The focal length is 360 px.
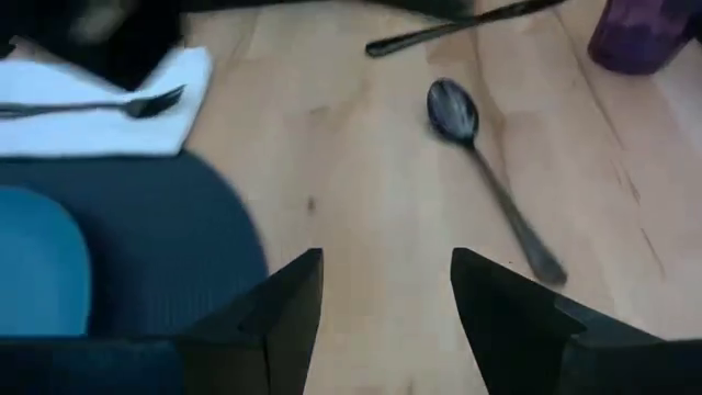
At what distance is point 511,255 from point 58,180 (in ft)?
1.168

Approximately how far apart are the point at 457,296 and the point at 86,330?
22.6 centimetres

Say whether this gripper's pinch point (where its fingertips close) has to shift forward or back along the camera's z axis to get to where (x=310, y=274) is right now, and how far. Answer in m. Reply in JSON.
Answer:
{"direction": "back", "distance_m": 0.024}

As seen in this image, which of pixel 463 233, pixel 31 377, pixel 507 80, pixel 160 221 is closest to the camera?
pixel 31 377

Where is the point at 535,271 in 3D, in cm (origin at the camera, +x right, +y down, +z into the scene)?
(11.1, 4.3, 21.4)

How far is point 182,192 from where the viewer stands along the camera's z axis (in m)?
0.273

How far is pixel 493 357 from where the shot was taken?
81 millimetres

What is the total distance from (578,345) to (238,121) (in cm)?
30.4

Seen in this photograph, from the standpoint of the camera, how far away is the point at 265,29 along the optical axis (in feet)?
1.257

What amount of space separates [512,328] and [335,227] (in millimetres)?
179

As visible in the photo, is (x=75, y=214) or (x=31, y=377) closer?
(x=31, y=377)

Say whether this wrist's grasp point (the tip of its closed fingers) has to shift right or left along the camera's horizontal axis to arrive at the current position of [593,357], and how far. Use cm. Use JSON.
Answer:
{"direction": "right", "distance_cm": 2.5}

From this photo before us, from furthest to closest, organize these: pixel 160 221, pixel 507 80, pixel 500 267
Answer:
pixel 507 80, pixel 160 221, pixel 500 267

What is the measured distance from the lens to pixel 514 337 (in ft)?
0.236

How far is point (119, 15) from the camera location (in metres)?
0.108

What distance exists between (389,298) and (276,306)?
6.22 inches

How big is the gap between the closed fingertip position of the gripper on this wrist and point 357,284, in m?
0.119

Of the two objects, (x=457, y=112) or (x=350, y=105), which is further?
(x=350, y=105)

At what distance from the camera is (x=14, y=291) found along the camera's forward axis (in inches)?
9.47

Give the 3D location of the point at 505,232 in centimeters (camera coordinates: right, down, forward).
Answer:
(9.9, 2.1, 23.0)

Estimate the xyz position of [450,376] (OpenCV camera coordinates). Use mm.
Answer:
(53, 95, 190)

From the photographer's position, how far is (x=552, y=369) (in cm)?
6.1

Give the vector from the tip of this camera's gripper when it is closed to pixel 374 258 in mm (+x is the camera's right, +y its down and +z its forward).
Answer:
(4, 19, 121)

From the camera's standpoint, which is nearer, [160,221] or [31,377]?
[31,377]

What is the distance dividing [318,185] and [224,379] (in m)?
0.225

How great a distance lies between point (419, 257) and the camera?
0.228m

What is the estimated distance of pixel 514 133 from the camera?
0.892 feet
